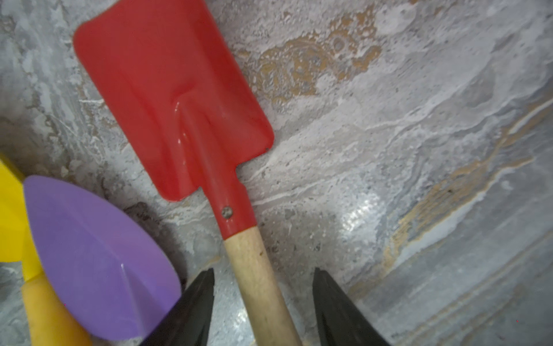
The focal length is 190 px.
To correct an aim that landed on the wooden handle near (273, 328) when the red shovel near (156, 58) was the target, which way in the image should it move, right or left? left
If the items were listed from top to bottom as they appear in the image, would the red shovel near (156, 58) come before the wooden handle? yes
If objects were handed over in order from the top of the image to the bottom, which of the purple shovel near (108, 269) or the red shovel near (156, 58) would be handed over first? the red shovel
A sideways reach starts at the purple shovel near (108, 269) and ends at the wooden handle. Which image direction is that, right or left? right
